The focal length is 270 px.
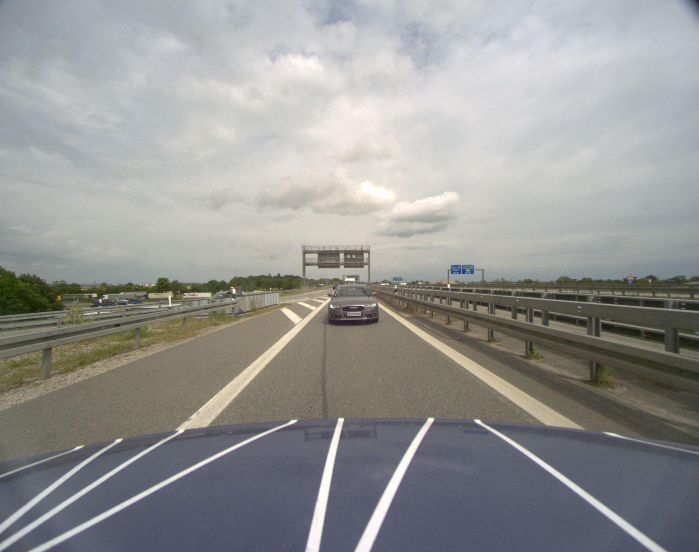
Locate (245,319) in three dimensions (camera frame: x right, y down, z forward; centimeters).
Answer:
(-516, 216, 1288)

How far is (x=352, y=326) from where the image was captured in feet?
31.9

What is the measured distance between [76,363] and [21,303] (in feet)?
324

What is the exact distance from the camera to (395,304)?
1869 cm

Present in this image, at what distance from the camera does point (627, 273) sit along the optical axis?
48887 millimetres

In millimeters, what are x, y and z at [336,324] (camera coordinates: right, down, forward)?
(-476, 1687, 9270)

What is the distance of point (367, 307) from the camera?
11025 mm

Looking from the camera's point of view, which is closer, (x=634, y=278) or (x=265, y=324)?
(x=265, y=324)

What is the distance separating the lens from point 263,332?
8.95 meters

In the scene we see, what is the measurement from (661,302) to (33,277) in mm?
128835

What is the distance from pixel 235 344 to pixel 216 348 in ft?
1.67

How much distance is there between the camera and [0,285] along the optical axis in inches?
2497

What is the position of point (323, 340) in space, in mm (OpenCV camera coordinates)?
(-770, 1875, 7676)

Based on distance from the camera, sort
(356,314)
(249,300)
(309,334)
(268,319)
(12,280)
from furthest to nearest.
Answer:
(12,280) → (249,300) → (268,319) → (356,314) → (309,334)

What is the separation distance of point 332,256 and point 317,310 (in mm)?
48668

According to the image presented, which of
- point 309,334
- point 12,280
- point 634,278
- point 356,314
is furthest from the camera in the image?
point 12,280

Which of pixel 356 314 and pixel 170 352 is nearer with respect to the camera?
pixel 170 352

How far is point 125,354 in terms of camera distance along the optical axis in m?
6.30

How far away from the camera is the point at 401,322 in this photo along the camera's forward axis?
1097 cm

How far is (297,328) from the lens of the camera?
9.66m

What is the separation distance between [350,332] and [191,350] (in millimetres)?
4747

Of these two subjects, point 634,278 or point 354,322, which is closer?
point 354,322

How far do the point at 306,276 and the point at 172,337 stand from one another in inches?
2107
